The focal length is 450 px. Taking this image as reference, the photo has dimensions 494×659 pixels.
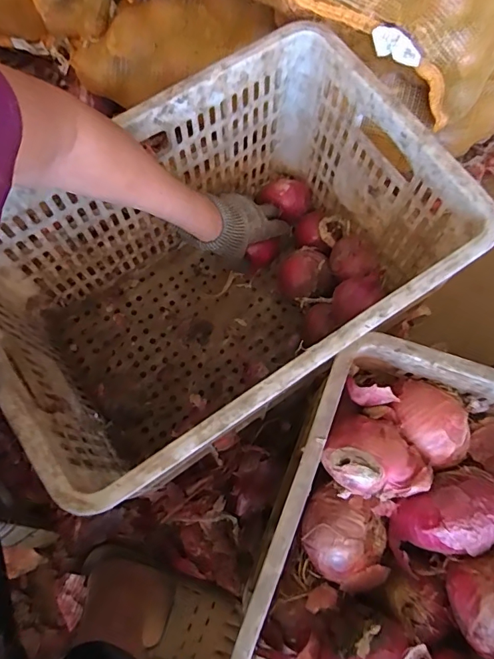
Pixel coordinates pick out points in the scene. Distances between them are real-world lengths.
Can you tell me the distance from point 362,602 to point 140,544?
33.7 cm

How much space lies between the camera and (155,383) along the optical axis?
2.348 feet

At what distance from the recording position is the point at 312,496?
46.9 cm

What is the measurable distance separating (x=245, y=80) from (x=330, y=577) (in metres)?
0.575

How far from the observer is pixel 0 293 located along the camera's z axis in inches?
23.46

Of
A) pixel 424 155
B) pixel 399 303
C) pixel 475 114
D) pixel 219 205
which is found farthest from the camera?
pixel 475 114

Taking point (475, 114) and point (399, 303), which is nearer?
point (399, 303)

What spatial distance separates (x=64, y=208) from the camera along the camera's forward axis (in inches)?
21.76

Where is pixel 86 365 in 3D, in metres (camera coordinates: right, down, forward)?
(-0.262, 0.060, 0.724)

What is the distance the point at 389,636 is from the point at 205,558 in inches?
12.47

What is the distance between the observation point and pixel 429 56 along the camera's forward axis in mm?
600

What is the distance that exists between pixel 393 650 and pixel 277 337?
0.454 m

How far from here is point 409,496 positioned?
0.444m

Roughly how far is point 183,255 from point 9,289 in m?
0.288

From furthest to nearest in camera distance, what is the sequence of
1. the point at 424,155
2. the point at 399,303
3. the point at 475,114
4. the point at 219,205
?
the point at 475,114
the point at 219,205
the point at 424,155
the point at 399,303

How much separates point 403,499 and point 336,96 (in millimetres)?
492

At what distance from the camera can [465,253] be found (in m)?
0.469

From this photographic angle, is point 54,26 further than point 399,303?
Yes

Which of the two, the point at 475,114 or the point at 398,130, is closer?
the point at 398,130

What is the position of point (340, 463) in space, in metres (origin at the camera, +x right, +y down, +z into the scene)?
(0.090, 0.130, 0.426)

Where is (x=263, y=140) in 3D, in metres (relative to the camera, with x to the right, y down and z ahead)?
(0.025, -0.286, 0.698)

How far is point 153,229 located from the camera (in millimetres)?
703

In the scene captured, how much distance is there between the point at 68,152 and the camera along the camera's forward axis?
1.311 ft
